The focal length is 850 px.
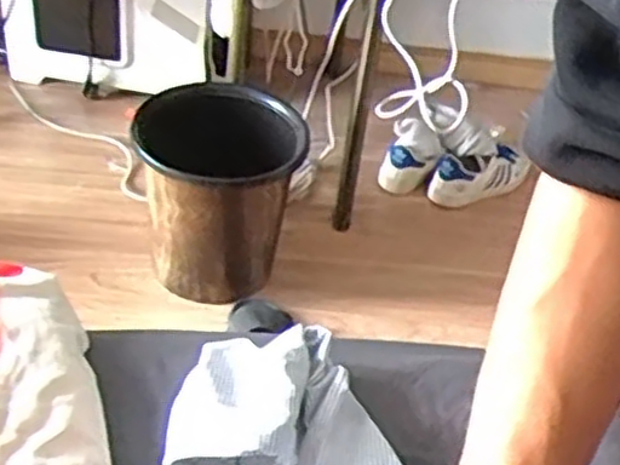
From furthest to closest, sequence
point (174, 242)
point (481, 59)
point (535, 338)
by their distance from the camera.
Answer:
1. point (481, 59)
2. point (174, 242)
3. point (535, 338)

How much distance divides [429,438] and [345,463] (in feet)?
0.37

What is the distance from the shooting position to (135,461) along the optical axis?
65.6 cm

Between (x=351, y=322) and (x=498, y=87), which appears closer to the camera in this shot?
(x=351, y=322)

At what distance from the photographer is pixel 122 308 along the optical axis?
4.470 ft

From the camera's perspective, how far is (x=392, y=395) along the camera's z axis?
72.3 centimetres

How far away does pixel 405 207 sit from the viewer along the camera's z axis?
166.1cm

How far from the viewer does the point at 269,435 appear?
590 millimetres

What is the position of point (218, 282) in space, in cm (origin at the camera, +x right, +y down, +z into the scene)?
(-14.4, 7.9, 134.1)

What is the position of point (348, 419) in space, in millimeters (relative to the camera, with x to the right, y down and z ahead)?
(30, 145, 655)

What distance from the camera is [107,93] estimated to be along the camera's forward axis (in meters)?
1.81

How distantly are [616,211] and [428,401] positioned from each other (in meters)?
0.38

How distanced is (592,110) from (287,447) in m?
0.34

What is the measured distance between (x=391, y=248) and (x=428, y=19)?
0.57 m

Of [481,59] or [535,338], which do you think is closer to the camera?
[535,338]

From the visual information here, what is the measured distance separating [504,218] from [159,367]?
1.08 m

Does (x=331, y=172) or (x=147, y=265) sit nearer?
(x=147, y=265)

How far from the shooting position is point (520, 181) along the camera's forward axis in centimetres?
170.6

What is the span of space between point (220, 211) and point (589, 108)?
918mm

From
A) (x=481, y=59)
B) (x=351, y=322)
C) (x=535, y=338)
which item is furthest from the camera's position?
(x=481, y=59)

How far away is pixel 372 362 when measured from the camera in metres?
0.74

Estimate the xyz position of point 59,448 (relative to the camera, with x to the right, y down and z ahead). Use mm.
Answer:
(-180, 156, 613)

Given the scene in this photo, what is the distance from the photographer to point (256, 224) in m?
1.33
